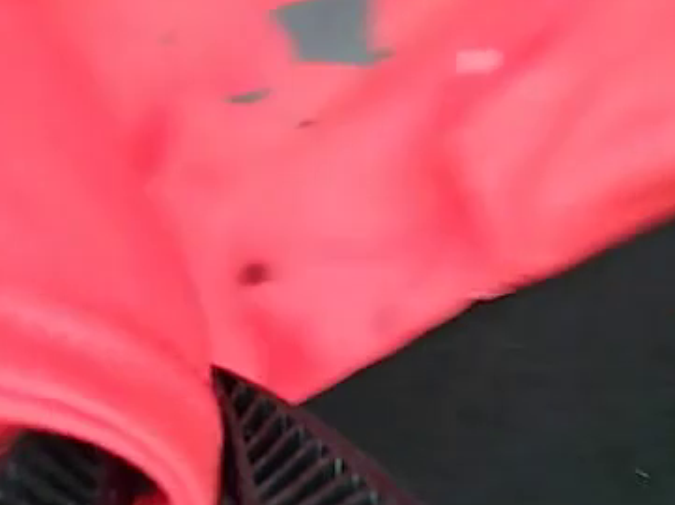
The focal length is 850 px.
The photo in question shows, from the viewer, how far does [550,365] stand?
0.228 m

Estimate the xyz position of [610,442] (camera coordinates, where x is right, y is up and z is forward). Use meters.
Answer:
(0.073, -0.051, 0.236)

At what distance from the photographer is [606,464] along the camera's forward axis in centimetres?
23.7

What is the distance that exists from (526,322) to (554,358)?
13 mm

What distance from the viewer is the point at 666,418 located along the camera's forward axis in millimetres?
235

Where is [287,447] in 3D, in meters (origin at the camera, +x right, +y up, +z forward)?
(-0.007, -0.025, 0.110)

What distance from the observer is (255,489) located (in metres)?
0.101

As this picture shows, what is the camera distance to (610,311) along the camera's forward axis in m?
0.226

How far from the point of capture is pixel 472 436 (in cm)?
23.2

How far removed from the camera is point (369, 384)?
0.737 ft

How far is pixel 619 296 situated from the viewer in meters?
0.225
